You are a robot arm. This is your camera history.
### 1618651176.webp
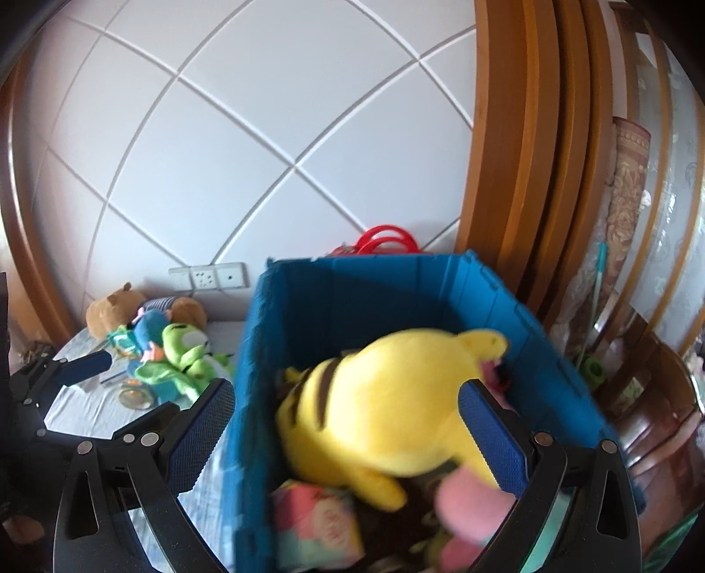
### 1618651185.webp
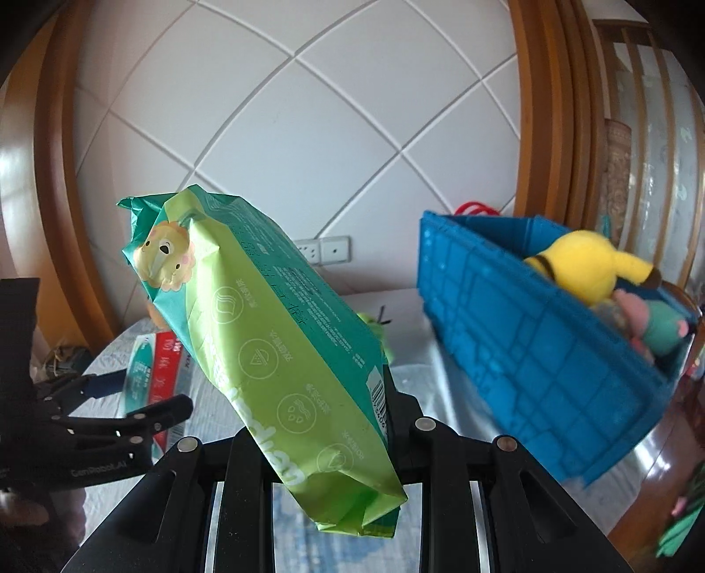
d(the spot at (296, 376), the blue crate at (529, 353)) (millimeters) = 346
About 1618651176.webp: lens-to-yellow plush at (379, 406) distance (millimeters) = 188
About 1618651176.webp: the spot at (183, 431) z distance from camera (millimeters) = 69
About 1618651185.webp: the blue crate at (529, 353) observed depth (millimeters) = 296
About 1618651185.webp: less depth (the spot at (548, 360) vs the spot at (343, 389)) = spot at (343, 389)
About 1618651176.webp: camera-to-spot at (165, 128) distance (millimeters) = 476
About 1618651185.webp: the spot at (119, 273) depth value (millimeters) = 691
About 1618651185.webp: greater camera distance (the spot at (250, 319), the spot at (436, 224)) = spot at (436, 224)
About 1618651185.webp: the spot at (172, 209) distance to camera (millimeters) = 73
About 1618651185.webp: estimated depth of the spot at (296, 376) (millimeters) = 65
